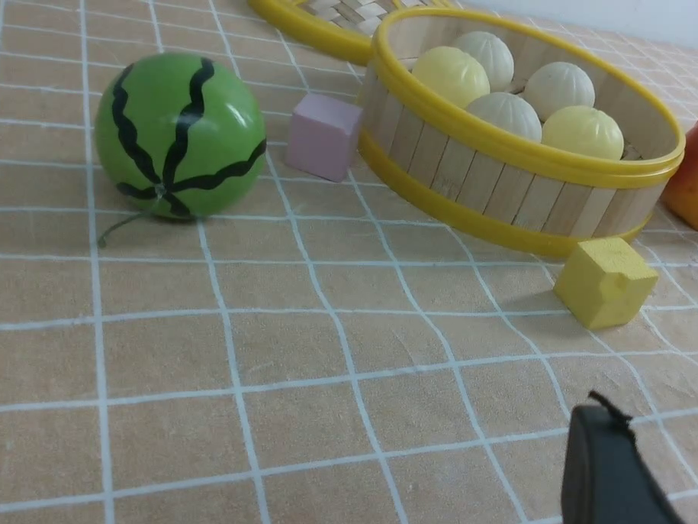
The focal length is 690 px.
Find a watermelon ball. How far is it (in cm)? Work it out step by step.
Position in the image: (181, 138)
Endpoints: (94, 135), (265, 135)
Size in the image = 265 − 94 = 171 px
True size ≈ 7.1 cm
Distance from the camera = focal length × true size / size in the image = 690 × 7.1 / 171 = 28.6 cm
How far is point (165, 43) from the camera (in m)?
0.472
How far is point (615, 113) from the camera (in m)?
0.525
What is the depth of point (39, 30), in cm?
43.3
